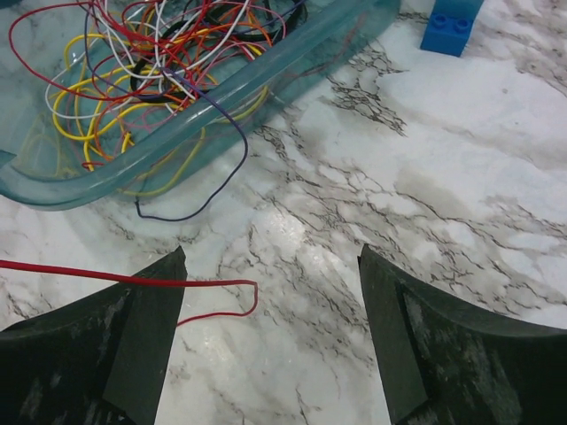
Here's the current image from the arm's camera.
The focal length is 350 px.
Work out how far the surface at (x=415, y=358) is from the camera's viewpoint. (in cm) 8.6 cm
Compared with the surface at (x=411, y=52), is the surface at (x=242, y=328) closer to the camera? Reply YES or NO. YES
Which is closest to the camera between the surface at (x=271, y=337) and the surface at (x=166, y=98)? the surface at (x=271, y=337)
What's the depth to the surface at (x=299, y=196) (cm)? 26.0 cm
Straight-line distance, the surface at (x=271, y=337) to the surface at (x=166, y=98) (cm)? 20.2 cm
